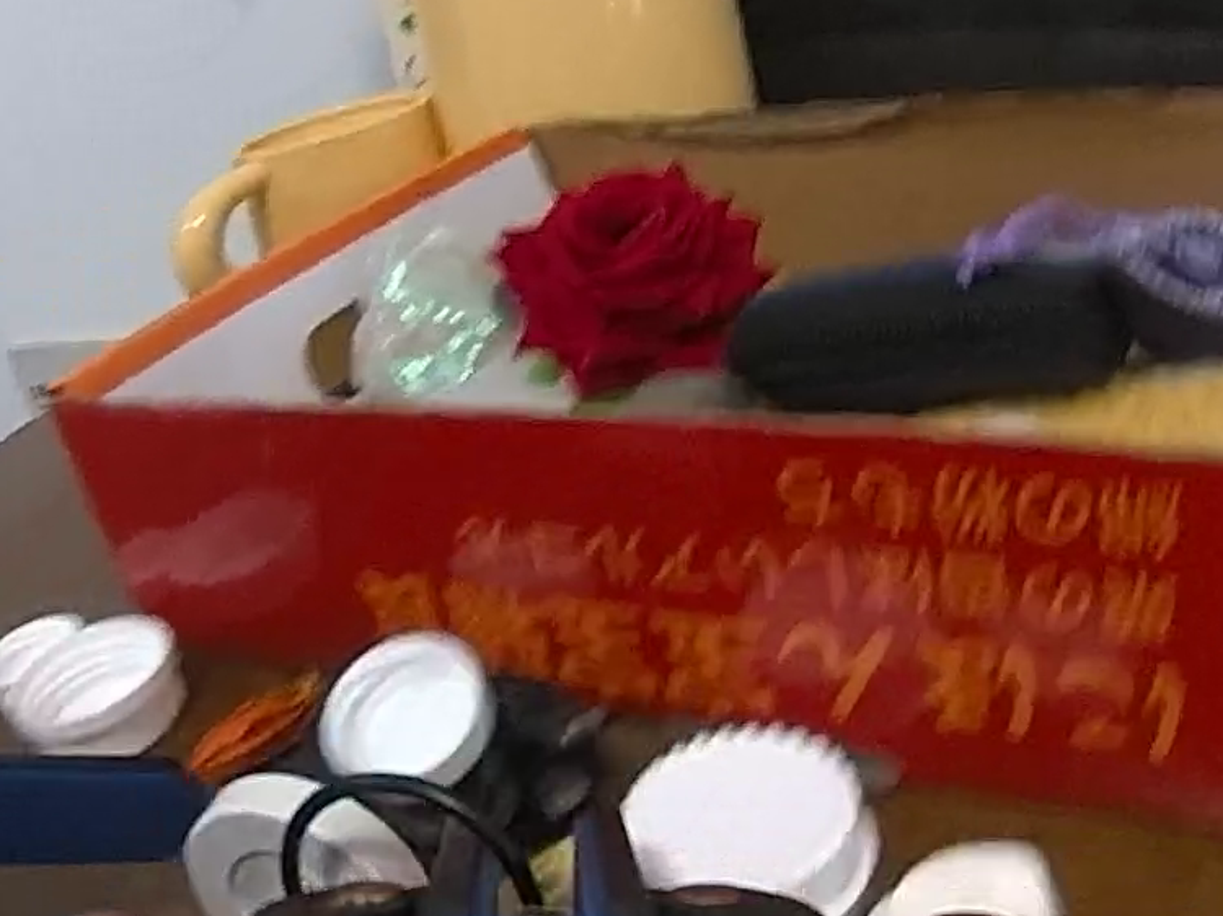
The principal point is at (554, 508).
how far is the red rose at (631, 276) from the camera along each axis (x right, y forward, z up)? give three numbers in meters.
(0.020, 0.239, 0.055)
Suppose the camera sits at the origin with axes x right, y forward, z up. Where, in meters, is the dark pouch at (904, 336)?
(0.062, 0.194, 0.036)
